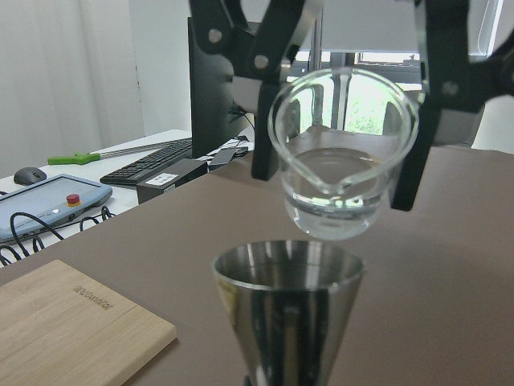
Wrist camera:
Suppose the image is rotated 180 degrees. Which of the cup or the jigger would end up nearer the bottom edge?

The cup.

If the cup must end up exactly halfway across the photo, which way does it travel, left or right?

Left.

